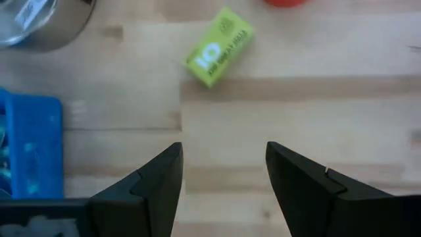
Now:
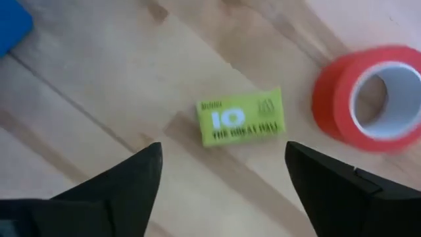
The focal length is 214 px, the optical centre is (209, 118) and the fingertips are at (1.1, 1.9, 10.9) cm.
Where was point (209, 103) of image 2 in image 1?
[190, 55]
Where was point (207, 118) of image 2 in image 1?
[196, 66]
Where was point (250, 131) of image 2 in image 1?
[230, 50]
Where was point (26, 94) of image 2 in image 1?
[91, 145]
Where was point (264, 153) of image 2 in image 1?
[257, 57]
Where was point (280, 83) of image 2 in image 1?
[222, 3]
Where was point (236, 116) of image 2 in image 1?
[212, 48]
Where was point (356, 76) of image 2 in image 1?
out of view
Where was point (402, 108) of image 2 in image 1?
out of view
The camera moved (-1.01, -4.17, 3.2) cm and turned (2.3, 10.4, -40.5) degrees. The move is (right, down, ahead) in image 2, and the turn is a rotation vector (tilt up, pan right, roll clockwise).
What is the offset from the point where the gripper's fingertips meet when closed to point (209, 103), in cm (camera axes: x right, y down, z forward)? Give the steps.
Same point in image 1: (190, 55)
Lens distortion: small
Corrected for the turn = (190, 55) rotated by (-2.3, -10.4, 40.5) degrees = (197, 52)
Parallax in y = 52 - 103 = -51 px
Pixels from centre = 52 - 118 = -66 px
Depth = (focal length * move down - pixels from centre * move ahead) / parallax = (214 * (-4.17) - (-66) * 3.2) / (-51) = (-892.38 - (-211.2)) / (-51) = -681.18 / (-51) = 13.4 cm
Right of the camera = (x - centre x) * depth / focal length = (209 - 209) * 13.4 / 214 = 0.0 cm
Down from the camera = (y - centre y) * depth / focal length = (103 - 118) * 13.4 / 214 = -0.9 cm
From the fingertips = (right, down, depth) - fingertips = (0.0, -0.9, 13.4) - (1.1, 1.9, 10.9) = (-1.1, -2.8, 2.5) cm
Between the fingers? no
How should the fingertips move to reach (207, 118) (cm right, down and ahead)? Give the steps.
Same point in image 1: (196, 66)
Lens distortion: small
Corrected for the turn = (196, 66) rotated by (-2.3, -10.4, 40.5) degrees = (194, 65)
Parallax in y = 65 - 118 = -53 px
Pixels from centre = 65 - 118 = -53 px
Depth = (focal length * move down - pixels from centre * move ahead) / parallax = (214 * (-4.17) - (-53) * 3.2) / (-53) = (-892.38 - (-169.6)) / (-53) = -722.78 / (-53) = 13.6 cm
Right of the camera = (x - centre x) * depth / focal length = (207 - 209) * 13.6 / 214 = -0.1 cm
Down from the camera = (y - centre y) * depth / focal length = (118 - 118) * 13.6 / 214 = 0.0 cm
From the fingertips = (right, down, depth) - fingertips = (-0.1, 0.0, 13.6) - (1.1, 1.9, 10.9) = (-1.2, -1.9, 2.7) cm
Between the fingers? no
